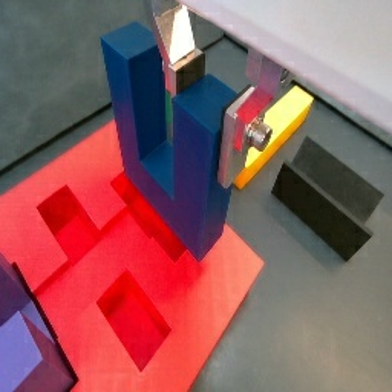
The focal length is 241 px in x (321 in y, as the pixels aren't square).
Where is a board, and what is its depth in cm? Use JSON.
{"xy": [207, 299], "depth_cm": 21.6}
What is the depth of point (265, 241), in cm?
31.4
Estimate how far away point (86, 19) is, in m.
0.38
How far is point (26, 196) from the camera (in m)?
0.25
